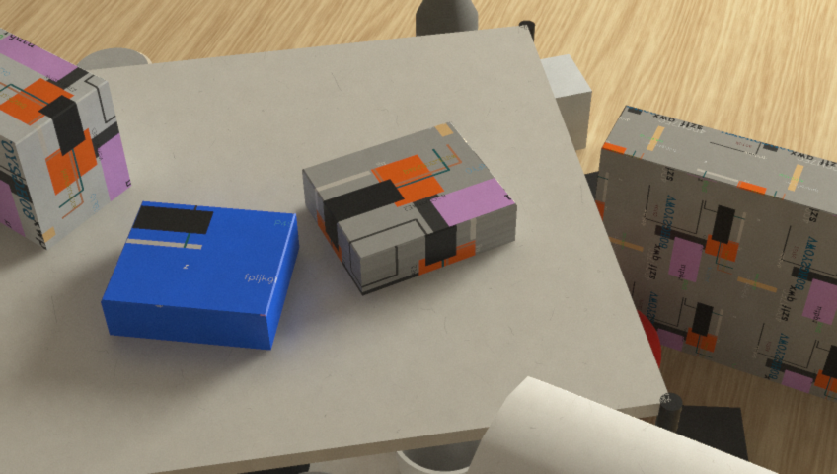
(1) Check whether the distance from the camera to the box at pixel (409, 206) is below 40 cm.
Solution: no
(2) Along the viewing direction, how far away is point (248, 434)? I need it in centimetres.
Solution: I'd estimate 58.9 cm.
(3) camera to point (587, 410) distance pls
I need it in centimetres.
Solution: It's 39.7 cm away.
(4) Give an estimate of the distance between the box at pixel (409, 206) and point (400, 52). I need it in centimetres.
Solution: Somewhere around 17.3 cm.
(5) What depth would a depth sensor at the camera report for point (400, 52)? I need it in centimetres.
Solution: Depth: 79.9 cm.
